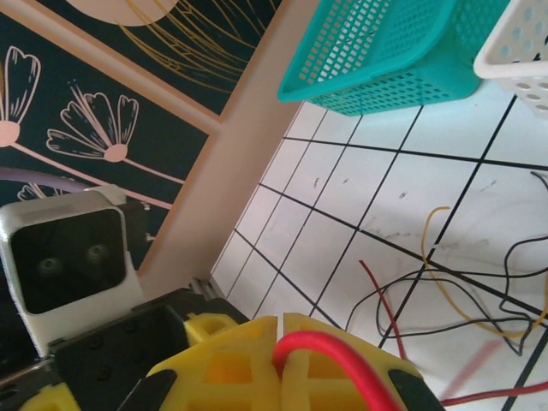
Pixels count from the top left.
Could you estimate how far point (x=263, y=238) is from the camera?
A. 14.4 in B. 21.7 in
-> B
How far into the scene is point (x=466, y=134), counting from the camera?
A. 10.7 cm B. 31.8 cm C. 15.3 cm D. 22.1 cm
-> B
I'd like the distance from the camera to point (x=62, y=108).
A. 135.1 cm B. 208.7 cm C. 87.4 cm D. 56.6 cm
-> D
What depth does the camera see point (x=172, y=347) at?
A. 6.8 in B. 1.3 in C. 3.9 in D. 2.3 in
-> A
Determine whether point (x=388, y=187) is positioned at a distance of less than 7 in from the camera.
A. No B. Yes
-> A
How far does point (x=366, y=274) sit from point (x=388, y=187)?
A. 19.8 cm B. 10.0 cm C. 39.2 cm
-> B
